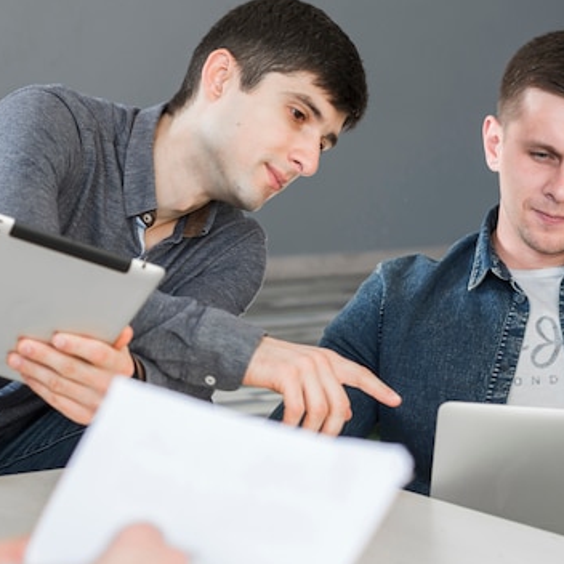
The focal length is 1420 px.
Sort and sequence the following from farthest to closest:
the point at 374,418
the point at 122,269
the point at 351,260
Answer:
the point at 351,260, the point at 374,418, the point at 122,269

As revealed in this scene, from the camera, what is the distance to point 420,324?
188 centimetres

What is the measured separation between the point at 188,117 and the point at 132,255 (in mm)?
214

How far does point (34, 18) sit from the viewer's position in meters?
5.76

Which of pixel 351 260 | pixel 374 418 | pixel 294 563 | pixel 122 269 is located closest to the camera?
pixel 294 563

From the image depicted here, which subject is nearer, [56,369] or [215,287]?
[56,369]

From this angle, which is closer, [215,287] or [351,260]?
[215,287]

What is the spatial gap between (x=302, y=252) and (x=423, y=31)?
1180 mm

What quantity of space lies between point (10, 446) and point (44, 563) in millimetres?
1138

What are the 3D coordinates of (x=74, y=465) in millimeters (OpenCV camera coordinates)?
(-100, 88, 690)

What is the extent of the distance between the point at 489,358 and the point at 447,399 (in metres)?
0.08

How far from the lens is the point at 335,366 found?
1.34 meters

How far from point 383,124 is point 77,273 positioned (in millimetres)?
5497

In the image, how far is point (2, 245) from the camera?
3.64ft

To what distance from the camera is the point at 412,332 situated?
6.17 ft

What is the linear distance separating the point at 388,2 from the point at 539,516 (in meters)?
5.46

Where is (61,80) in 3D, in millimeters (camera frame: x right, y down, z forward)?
(-898, -820, 5830)

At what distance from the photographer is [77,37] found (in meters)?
5.85

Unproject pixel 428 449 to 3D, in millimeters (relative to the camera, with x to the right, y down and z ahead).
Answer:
(186, 212, 1804)

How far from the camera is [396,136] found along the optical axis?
6608 millimetres

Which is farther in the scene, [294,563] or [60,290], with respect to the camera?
[60,290]

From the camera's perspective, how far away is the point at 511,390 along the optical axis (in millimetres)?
1842

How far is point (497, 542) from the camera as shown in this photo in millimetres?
1075
